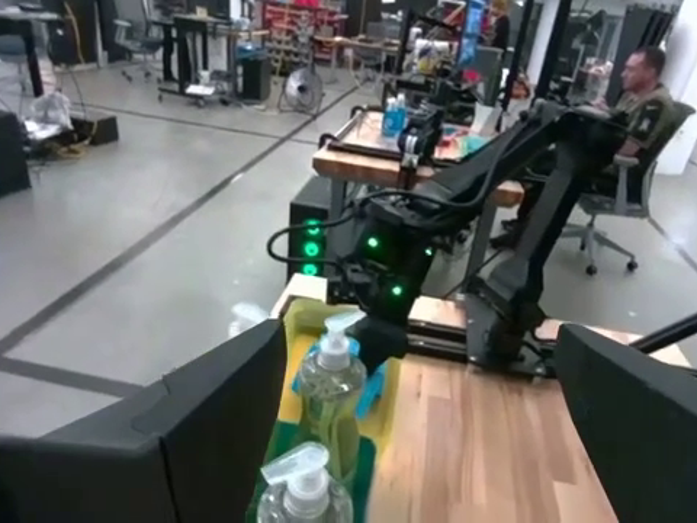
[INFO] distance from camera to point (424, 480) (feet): 2
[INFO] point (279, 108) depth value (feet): 19
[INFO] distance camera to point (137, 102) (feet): 18
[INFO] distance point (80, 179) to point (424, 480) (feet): 12
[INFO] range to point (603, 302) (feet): 9
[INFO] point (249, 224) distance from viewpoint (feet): 10
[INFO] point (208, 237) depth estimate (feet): 10
